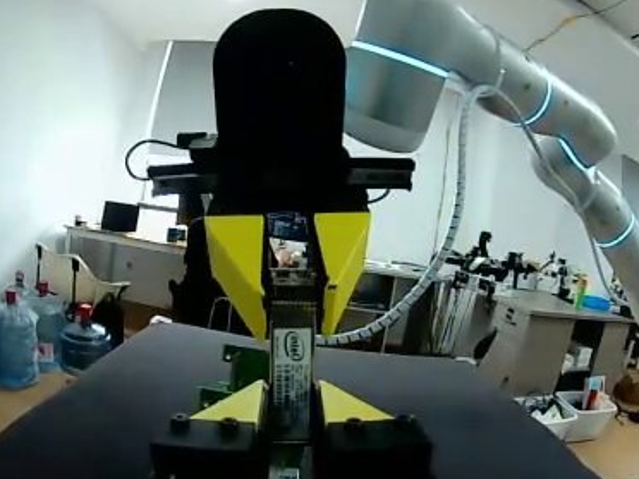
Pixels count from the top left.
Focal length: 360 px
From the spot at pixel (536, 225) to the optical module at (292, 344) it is 3.58 meters.
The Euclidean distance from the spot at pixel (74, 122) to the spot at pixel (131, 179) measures 0.90 meters.
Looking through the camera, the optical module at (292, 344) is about 0.11 meters away.
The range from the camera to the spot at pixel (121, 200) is 3.03 meters.
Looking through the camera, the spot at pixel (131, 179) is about 3.04 meters away.
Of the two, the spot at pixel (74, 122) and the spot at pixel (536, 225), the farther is the spot at pixel (536, 225).
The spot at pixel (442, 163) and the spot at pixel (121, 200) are 3.00 meters apart.
